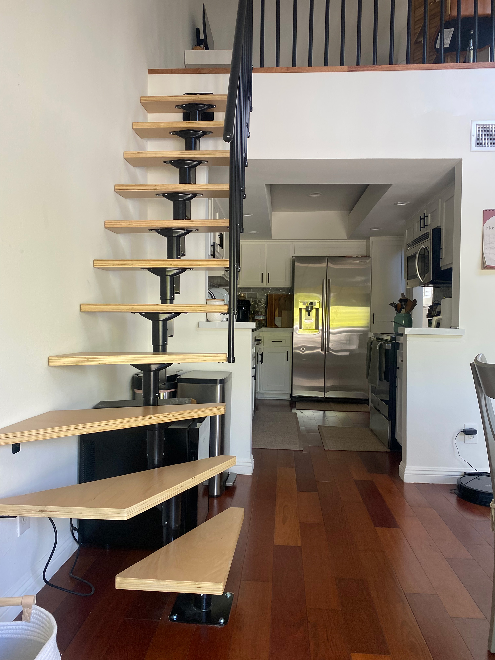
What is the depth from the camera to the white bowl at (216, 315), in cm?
330.1
